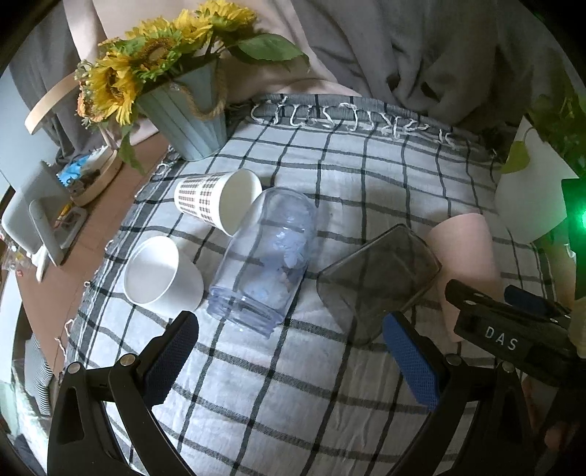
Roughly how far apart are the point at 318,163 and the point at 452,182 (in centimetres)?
20.4

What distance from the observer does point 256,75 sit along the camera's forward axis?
310 mm

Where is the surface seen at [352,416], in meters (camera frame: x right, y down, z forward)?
(0.052, 0.141, 0.144)

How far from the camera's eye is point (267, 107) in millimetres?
356

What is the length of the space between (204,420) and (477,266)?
0.901ft

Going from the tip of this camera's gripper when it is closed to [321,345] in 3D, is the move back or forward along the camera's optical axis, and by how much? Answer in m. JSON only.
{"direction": "forward", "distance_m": 0.050}

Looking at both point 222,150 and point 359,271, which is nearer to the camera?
point 359,271

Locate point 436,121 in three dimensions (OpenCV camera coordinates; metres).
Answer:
(0.251, -0.218, 0.278)

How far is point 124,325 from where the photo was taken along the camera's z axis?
0.671ft

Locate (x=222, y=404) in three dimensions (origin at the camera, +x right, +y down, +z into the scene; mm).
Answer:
(-60, 139, 160)

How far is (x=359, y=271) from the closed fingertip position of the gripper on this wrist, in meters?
0.059

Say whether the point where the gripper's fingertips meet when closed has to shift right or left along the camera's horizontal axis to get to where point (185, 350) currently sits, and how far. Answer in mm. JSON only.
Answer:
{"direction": "left", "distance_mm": 47}

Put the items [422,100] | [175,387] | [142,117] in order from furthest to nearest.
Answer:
[142,117], [422,100], [175,387]

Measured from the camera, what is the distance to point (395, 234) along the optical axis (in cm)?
17.0

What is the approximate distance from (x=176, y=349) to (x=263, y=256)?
93 millimetres

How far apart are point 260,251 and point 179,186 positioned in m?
0.155

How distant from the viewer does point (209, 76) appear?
0.228m

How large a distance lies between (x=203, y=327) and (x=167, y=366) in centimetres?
13.7

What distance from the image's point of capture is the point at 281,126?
1.191ft

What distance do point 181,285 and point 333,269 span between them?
0.406 feet

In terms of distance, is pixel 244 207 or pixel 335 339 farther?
pixel 244 207

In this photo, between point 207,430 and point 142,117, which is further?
point 142,117

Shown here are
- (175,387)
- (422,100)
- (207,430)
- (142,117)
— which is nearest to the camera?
(207,430)

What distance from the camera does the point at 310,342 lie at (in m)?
0.184

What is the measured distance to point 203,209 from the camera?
21.5 centimetres

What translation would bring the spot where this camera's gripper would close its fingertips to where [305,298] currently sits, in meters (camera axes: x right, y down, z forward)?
(0.014, 0.012, 0.073)

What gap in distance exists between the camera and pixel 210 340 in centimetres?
19.2
